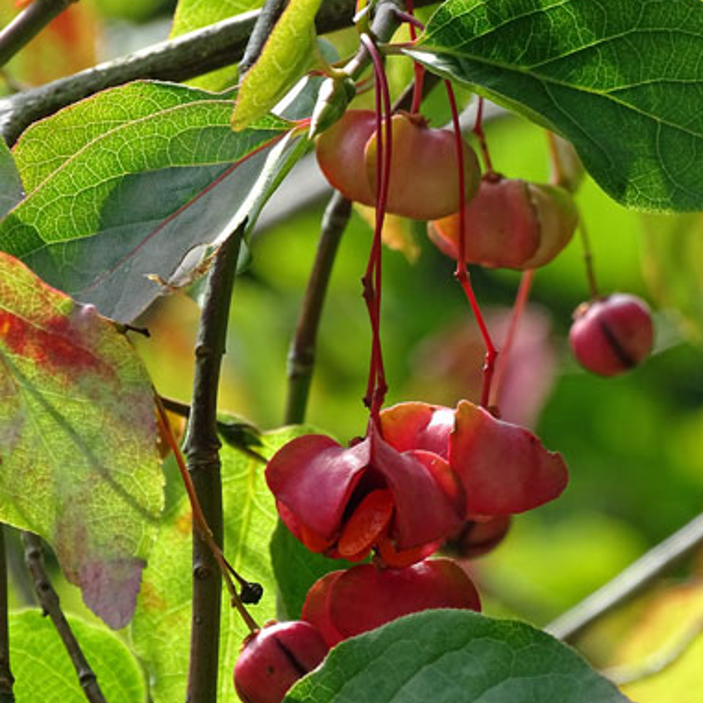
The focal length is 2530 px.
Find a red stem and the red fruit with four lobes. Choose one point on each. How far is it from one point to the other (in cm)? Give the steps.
Red stem: pixel (376, 241), depth ≈ 23.9 cm
Red fruit with four lobes: pixel (383, 596), depth ≈ 23.2 cm
Difference across the image ≈ 3.3 cm
Depth difference = 23.9 - 23.2 = 0.7 cm
Straight-line distance = √(difference across the image² + depth difference²) = √(3.3² + 0.7²) = 3.4 cm
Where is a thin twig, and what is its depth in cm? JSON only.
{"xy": [204, 561], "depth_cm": 23.5}
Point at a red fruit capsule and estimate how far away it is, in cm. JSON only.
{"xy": [276, 663], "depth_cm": 23.1}
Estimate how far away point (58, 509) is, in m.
0.220
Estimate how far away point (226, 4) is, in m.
0.289
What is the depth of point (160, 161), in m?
0.229
